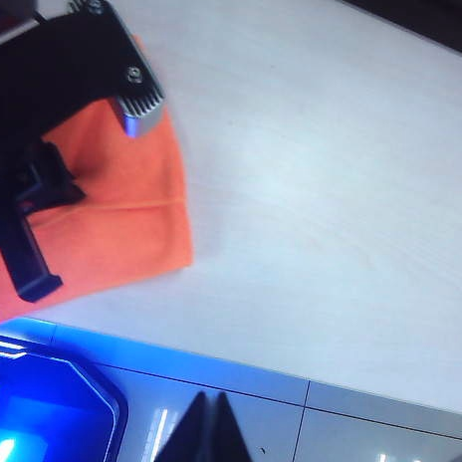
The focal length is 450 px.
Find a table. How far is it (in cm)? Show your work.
Location: (347, 183)
Opposite edges: (265, 367), (346, 6)
Size in the image = √((346 - 265)² + (367 - 6)²) = 370 px
Real size ≈ 31.6 cm
Depth = focal length · real size / size in the image = 450 · 31.6 / 370 = 38.4 cm
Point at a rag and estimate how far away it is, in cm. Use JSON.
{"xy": [127, 223], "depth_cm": 32.7}
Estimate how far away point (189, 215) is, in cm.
34.5
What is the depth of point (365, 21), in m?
0.41
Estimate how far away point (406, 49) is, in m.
0.41
